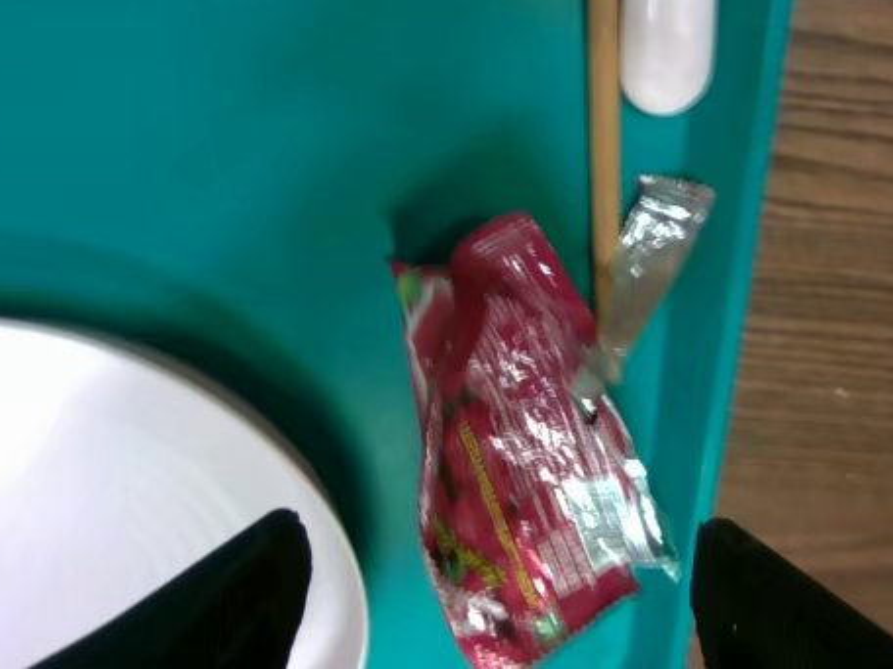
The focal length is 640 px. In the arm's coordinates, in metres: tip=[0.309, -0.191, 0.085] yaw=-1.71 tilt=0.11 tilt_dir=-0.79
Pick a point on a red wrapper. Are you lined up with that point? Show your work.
Red wrapper: pixel (508, 564)
Spot straight below the gripper: (481, 362)
Error right in the picture ~ 0.007 m
Error up in the picture ~ -0.057 m
Picture right, in the arm's axes = (cos(yaw), sin(yaw)) = (cos(-1.71), sin(-1.71)) = (-0.139, -0.990)
Picture up, in the arm's axes = (-sin(yaw), cos(yaw)) = (0.990, -0.139)
Move = error right * picture right + error up * picture up = 0.007 * (-0.139, -0.990) + (-0.057) * (0.990, -0.139) = (-0.057, 0.001) m
Goal = tip + move = (0.309, -0.191) + (-0.057, 0.001) = (0.252, -0.190) m
Length of the move = sqrt((-0.057)**2 + 0.001**2) = 0.057 m
Lined up (within 0.02 m)? 0.057 >= 0.02, so no
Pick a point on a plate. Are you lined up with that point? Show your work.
Plate: pixel (77, 466)
Spot straight below the gripper: (481, 362)
Error right in the picture ~ -0.117 m
Error up in the picture ~ -0.043 m
Picture right, in the arm's axes = (cos(yaw), sin(yaw)) = (cos(-1.71), sin(-1.71)) = (-0.139, -0.990)
Picture up, in the arm's axes = (-sin(yaw), cos(yaw)) = (0.990, -0.139)
Move = error right * picture right + error up * picture up = -0.117 * (-0.139, -0.990) + (-0.043) * (0.990, -0.139) = (-0.026, 0.122) m
Goal = tip + move = (0.309, -0.191) + (-0.026, 0.122) = (0.283, -0.069) m
Length of the move = sqrt((-0.026)**2 + 0.122**2) = 0.125 m
Lined up (within 0.02 m)? 0.125 >= 0.02, so no
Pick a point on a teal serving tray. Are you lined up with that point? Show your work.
Teal serving tray: pixel (224, 130)
Spot straight below the gripper: (481, 362)
Error right in the picture ~ -0.062 m
Error up in the picture ~ 0.052 m
Picture right, in the arm's axes = (cos(yaw), sin(yaw)) = (cos(-1.71), sin(-1.71)) = (-0.139, -0.990)
Picture up, in the arm's axes = (-sin(yaw), cos(yaw)) = (0.990, -0.139)
Move = error right * picture right + error up * picture up = -0.062 * (-0.139, -0.990) + 0.052 * (0.990, -0.139) = (0.060, 0.054) m
Goal = tip + move = (0.309, -0.191) + (0.060, 0.054) = (0.369, -0.137) m
Length of the move = sqrt(0.060**2 + 0.054**2) = 0.081 m
Lined up (within 0.02 m)? 0.081 >= 0.02, so no
